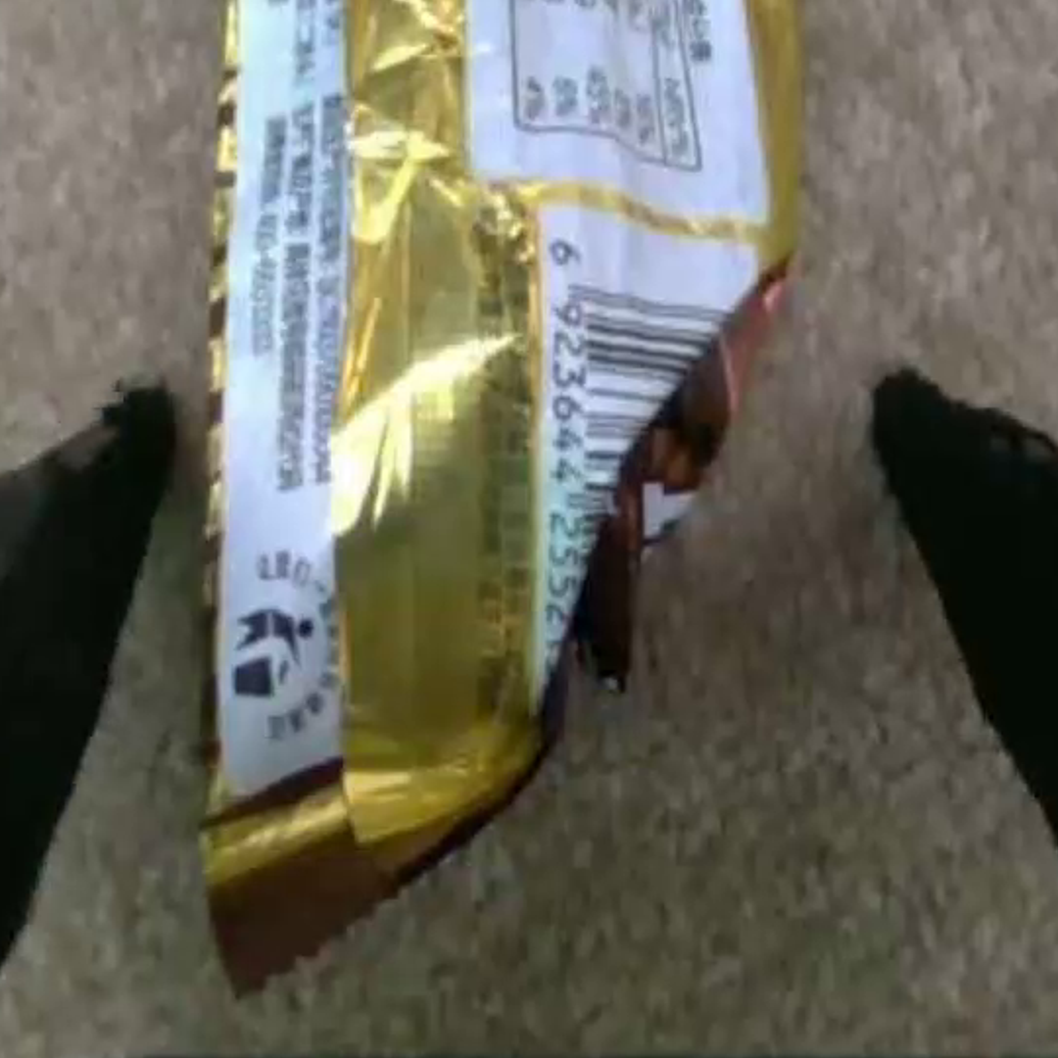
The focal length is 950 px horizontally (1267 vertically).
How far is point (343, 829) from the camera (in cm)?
9.5
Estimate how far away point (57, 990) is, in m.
0.120
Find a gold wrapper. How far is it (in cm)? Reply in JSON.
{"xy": [479, 322], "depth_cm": 9.5}
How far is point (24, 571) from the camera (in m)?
0.090
